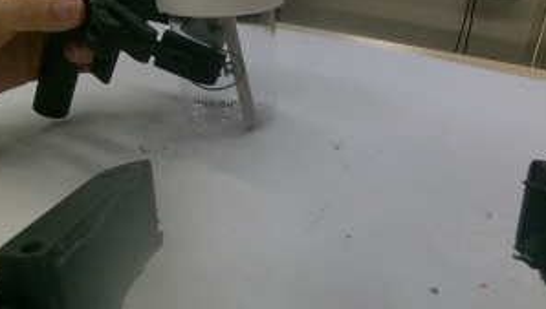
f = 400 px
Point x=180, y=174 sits 24.9 cm from the camera.
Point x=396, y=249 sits 18.6 cm from the camera.
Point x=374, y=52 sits 44.9 cm from the camera.
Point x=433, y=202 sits 21.7 cm from the camera.
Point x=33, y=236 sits 6.3 cm from the camera.
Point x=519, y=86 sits 35.3 cm from the camera.
